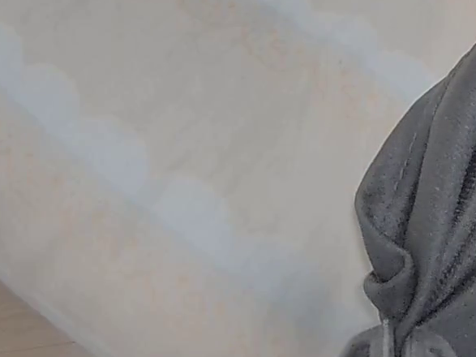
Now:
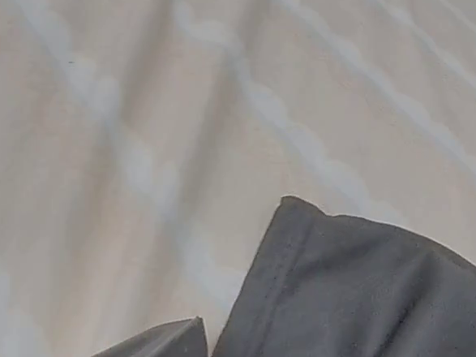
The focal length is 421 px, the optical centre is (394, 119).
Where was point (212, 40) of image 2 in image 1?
out of view
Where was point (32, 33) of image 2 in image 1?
out of view
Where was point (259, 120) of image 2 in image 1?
out of view
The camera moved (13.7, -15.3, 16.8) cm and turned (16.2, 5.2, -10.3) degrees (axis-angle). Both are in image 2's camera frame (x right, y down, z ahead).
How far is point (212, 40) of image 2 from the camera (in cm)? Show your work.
In image 1: out of view, so can't triangulate
Estimated depth ≈ 20.9 cm
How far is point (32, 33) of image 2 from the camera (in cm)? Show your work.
In image 1: out of view, so can't triangulate
Estimated depth ≈ 15.9 cm
